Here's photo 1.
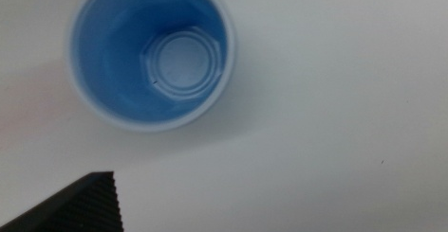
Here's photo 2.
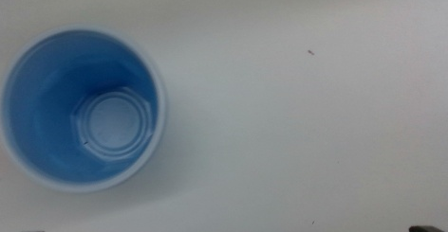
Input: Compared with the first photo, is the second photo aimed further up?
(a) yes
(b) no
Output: a
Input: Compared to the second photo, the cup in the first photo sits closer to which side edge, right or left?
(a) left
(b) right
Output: b
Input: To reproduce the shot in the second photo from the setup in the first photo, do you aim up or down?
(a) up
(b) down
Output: a
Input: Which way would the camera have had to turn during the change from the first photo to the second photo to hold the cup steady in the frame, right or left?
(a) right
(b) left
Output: b
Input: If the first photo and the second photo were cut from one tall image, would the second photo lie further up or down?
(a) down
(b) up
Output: b
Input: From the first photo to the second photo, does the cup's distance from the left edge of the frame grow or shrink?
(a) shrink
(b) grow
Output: a
